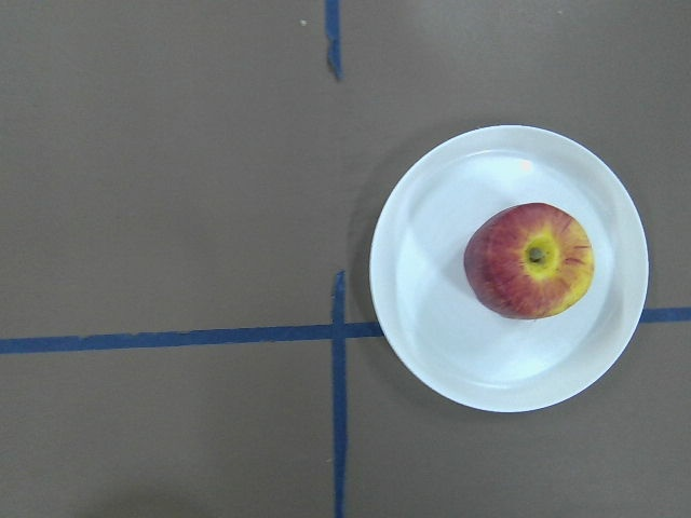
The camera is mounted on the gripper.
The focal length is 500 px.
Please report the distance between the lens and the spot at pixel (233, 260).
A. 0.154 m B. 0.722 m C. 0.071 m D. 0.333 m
D. 0.333 m
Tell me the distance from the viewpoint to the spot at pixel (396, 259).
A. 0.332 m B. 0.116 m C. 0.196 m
A. 0.332 m
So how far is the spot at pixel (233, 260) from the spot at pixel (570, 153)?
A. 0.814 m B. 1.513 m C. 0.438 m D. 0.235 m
D. 0.235 m
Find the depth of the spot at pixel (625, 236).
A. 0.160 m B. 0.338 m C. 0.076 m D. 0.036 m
B. 0.338 m
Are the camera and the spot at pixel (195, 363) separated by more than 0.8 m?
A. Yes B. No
B. No
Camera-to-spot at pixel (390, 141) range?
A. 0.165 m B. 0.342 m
B. 0.342 m
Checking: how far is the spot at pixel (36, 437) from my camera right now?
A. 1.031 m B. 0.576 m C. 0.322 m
C. 0.322 m
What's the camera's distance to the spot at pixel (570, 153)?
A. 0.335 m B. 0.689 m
A. 0.335 m
